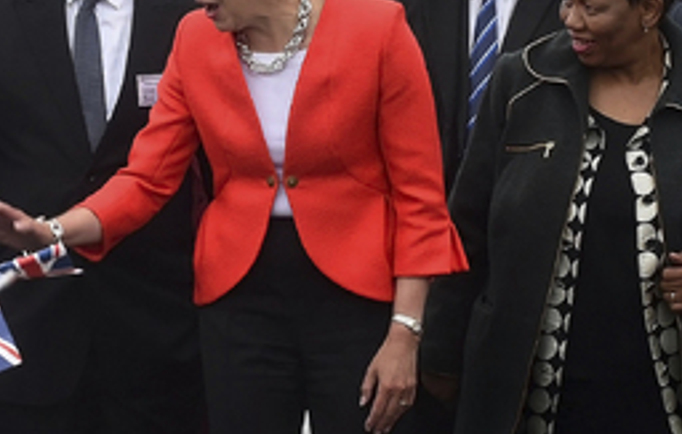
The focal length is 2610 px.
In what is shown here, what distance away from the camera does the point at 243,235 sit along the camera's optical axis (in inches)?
226

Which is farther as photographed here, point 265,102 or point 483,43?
point 483,43

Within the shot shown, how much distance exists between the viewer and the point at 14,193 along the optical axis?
627cm

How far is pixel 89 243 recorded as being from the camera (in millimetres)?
5761

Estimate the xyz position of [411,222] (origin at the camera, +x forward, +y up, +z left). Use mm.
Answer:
(5735, -12, -154)

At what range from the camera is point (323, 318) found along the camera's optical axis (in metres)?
5.74

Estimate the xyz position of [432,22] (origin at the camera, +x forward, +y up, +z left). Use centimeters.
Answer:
(693, 51, -24)

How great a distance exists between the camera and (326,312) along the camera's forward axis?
18.8ft

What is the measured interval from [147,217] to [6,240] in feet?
1.77

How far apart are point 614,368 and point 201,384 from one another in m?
1.05

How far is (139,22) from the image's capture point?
635 centimetres

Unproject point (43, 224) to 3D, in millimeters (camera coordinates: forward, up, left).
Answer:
(5432, -16, 621)

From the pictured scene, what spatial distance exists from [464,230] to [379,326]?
18.6 inches

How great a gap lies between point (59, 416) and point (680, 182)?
60.5 inches

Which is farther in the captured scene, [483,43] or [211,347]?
[483,43]

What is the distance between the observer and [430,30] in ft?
22.7

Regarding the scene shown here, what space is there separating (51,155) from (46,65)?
22 centimetres

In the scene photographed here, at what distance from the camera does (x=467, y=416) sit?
5.95 metres

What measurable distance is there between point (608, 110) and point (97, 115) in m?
1.24

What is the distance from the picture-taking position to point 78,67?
20.7 feet
